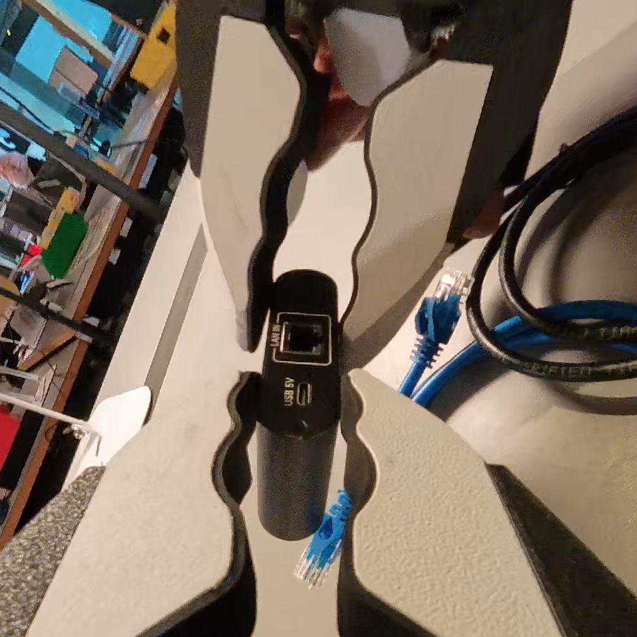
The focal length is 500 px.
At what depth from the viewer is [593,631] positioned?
2.39 inches

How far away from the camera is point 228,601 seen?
63 mm

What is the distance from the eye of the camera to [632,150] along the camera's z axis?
208mm

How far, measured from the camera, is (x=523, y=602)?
0.210ft

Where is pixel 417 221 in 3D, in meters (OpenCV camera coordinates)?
(0.026, -0.024, 0.147)

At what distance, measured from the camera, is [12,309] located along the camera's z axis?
6.406 feet

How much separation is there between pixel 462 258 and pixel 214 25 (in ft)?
0.473

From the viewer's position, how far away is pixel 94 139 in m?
5.050

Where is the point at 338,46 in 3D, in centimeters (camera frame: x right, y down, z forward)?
(0.5, -7.3, 16.0)

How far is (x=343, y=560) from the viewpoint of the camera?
70 millimetres

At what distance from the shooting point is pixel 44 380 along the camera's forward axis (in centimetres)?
178.6

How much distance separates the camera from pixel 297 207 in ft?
0.699

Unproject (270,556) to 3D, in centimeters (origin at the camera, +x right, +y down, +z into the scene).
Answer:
(-2.4, 12.1, 23.3)
